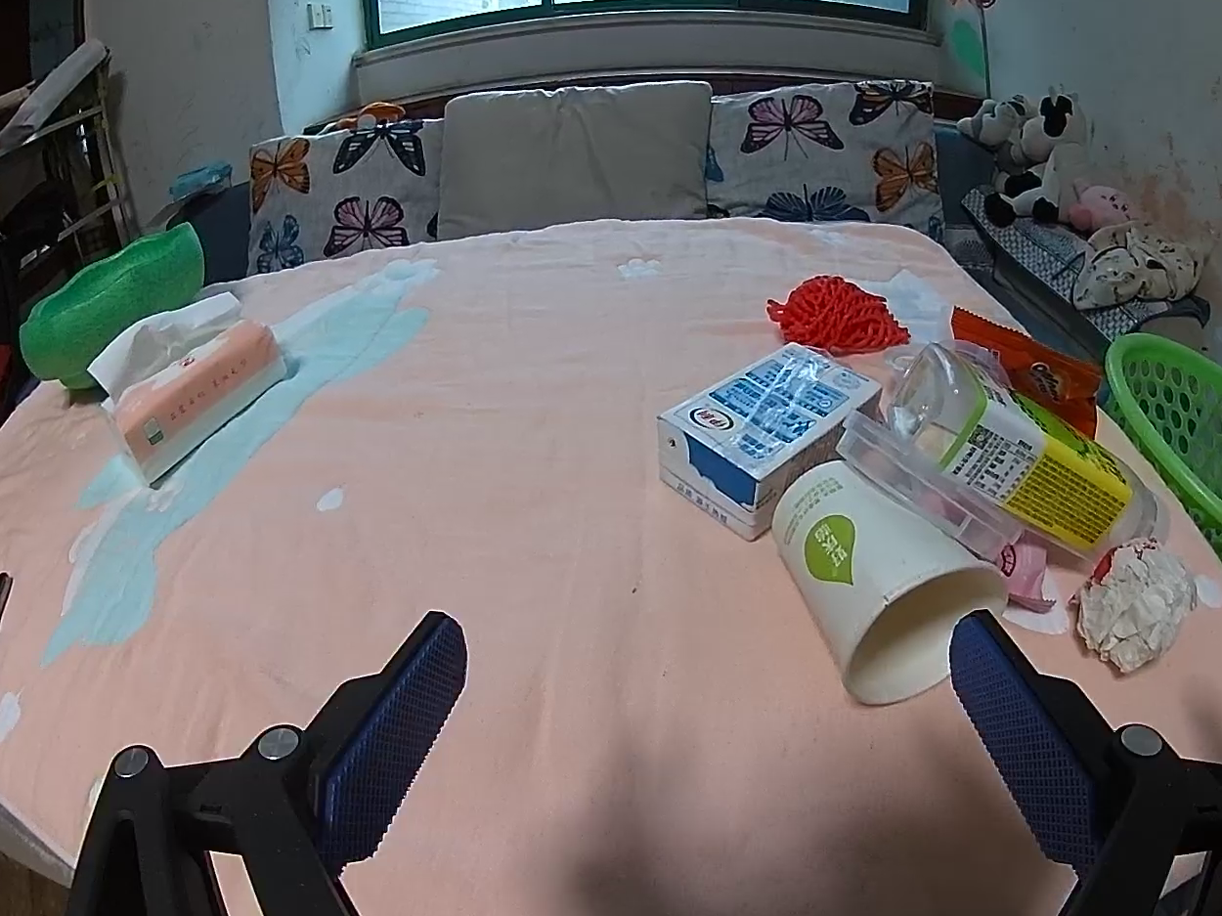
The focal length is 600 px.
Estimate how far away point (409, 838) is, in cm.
16.2
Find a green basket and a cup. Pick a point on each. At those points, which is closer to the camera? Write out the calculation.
Green basket: pixel (1217, 442), depth ≈ 43.0 cm
Cup: pixel (886, 584), depth ≈ 18.1 cm
Compare the depths: 18.1 < 43.0
Answer: cup
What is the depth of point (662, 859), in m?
0.165
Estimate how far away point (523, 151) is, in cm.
111.0
